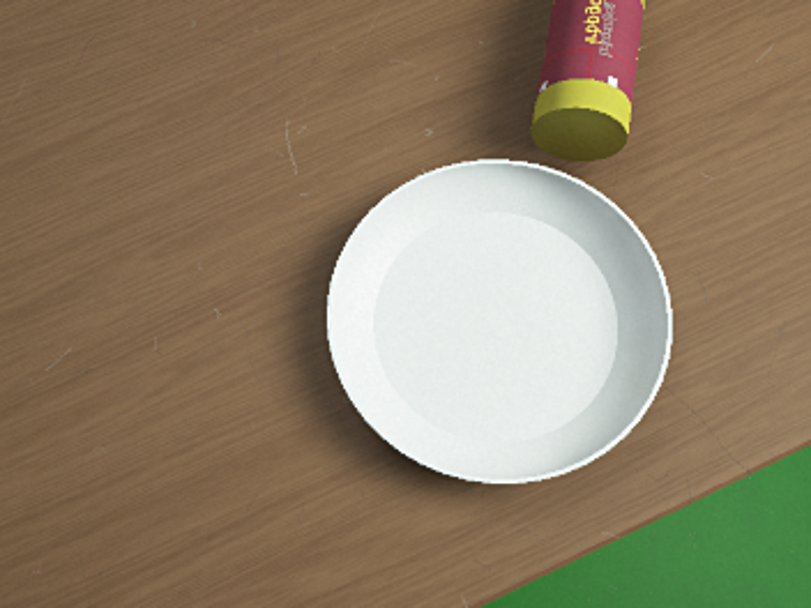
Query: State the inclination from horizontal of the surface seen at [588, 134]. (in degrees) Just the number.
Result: 90
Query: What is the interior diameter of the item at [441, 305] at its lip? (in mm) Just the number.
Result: 141
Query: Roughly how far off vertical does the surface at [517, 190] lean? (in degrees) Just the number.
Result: 51
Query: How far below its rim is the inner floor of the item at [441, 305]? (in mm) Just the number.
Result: 17
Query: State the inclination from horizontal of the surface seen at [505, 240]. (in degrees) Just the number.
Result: 0
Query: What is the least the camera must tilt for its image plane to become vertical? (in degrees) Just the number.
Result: 70
